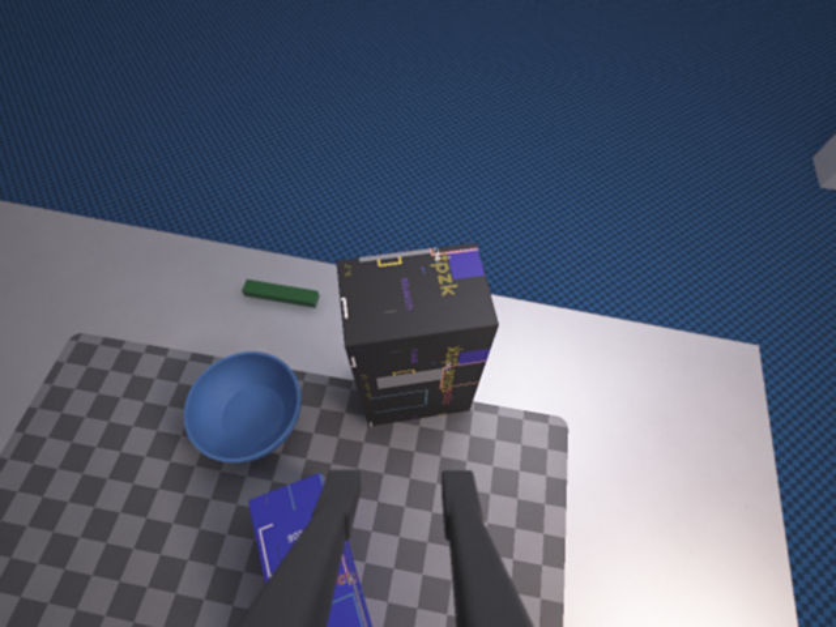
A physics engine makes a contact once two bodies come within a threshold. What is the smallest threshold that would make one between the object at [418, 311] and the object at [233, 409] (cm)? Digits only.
7.1

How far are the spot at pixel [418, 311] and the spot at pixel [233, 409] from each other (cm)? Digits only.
32.0

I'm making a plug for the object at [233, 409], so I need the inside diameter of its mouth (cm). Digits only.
12.4

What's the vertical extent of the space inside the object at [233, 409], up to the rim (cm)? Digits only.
4.2

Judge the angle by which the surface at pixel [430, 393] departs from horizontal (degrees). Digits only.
90

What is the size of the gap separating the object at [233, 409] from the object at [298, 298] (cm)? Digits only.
10.0

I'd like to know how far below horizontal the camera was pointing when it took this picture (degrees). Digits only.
61

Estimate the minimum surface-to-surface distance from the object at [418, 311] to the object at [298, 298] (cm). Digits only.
10.7

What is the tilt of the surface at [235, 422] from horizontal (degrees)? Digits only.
0

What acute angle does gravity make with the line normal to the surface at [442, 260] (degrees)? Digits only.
0

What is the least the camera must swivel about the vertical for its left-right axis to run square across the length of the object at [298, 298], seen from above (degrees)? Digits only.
80

